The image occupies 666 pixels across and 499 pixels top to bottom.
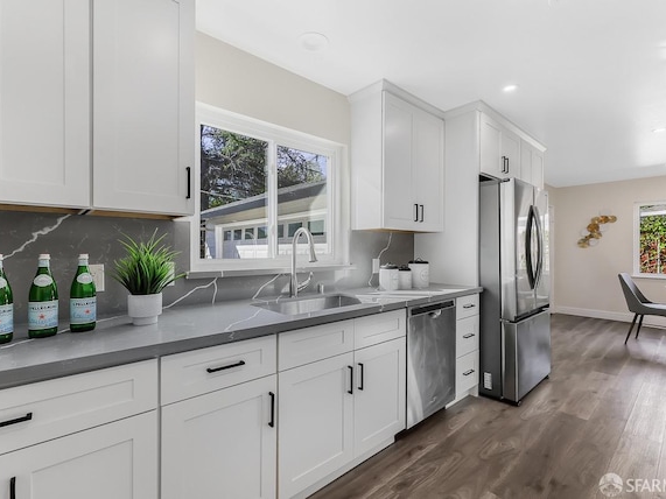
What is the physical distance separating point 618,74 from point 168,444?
3.38 meters

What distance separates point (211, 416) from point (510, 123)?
3472 mm

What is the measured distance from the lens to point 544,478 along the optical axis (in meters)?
1.89

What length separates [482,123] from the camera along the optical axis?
2950mm

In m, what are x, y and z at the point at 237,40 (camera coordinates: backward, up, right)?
(-2.02, 1.23, -0.57)

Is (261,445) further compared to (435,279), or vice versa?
(435,279)

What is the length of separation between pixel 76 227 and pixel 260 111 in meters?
1.27

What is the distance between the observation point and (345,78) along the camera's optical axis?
2487 mm

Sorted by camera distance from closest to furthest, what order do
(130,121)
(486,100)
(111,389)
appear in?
(111,389) → (130,121) → (486,100)

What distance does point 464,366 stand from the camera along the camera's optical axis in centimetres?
274

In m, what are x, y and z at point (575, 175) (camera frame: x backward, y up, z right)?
(-5.53, 1.16, 3.80)

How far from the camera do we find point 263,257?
7.66 ft

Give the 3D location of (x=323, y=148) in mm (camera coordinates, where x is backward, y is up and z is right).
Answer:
(-2712, 791, -76)

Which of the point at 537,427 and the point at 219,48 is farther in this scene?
the point at 537,427

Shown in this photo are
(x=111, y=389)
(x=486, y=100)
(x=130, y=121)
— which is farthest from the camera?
(x=486, y=100)

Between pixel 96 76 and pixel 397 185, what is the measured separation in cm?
196

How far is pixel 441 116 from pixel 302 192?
1.48 m

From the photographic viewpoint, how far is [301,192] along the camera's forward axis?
259 centimetres

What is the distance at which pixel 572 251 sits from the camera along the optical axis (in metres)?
6.29

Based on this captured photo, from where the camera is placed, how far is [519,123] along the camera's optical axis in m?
3.35

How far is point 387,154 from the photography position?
8.51 ft

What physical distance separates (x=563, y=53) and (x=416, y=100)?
3.23 ft
